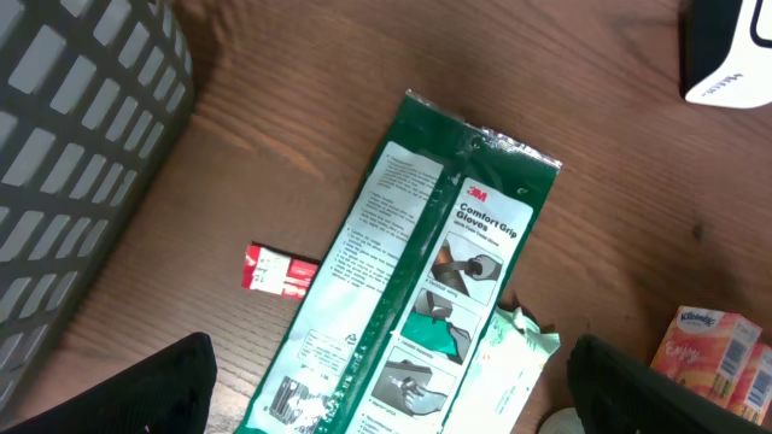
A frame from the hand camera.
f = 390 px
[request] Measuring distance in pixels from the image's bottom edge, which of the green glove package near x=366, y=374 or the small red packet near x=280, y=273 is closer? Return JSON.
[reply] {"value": "the green glove package"}
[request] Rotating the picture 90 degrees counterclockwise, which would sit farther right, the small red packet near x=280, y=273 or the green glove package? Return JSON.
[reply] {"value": "the green glove package"}
